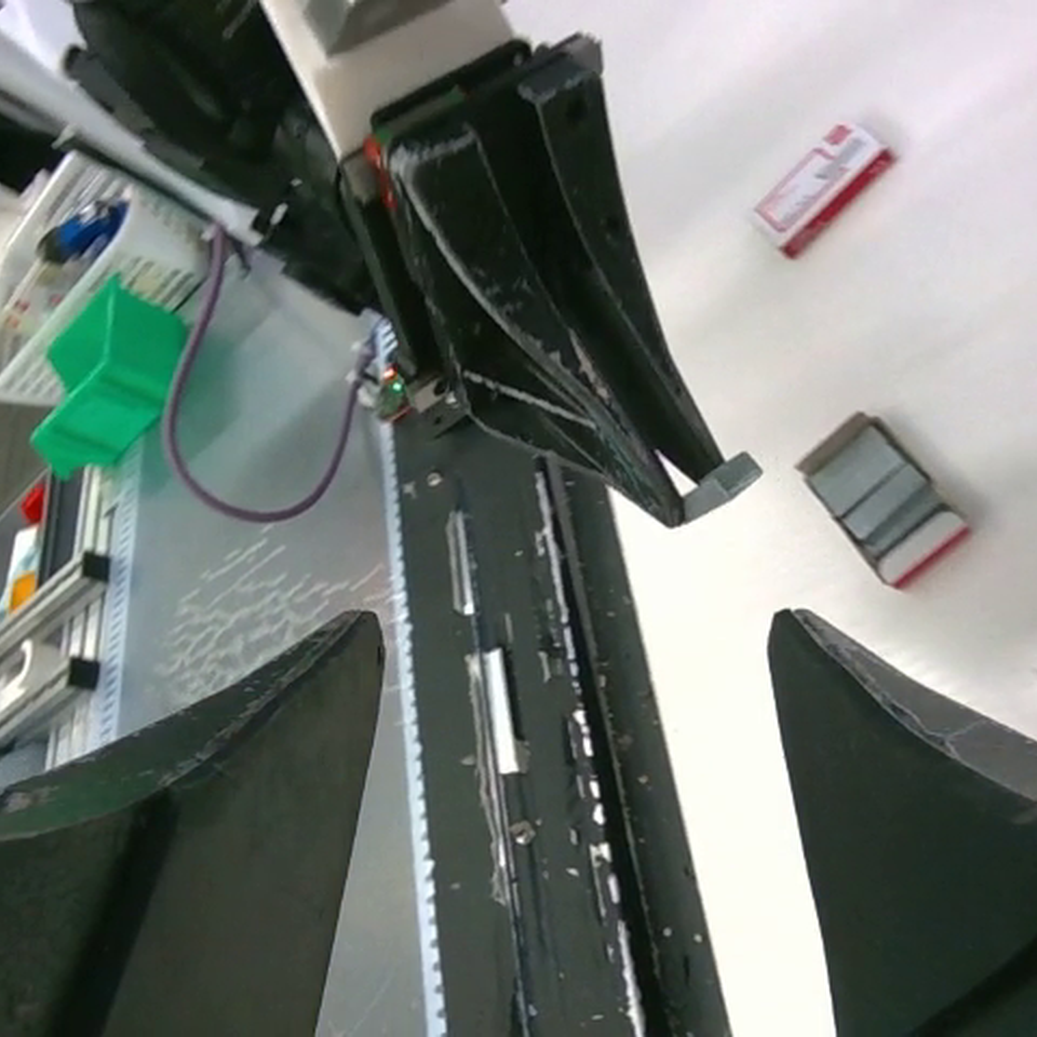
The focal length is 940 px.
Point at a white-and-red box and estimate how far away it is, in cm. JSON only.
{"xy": [845, 163], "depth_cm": 45.6}
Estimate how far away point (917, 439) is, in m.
0.398
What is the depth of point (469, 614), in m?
0.532
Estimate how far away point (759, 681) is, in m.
0.409
